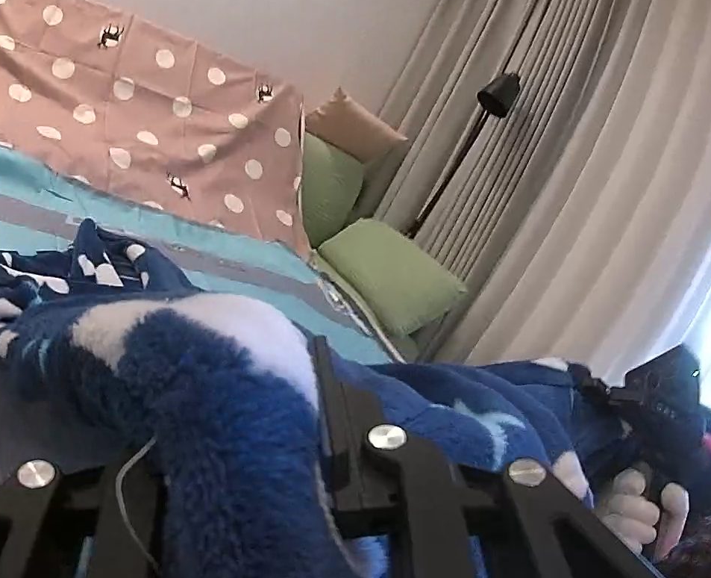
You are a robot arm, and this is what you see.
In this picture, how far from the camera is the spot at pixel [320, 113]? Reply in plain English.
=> About 1.70 m.
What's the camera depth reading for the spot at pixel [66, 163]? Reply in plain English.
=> I'd say 0.85 m.
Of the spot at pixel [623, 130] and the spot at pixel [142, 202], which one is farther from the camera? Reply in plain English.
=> The spot at pixel [623, 130].
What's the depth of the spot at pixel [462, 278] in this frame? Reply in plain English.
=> About 1.66 m.
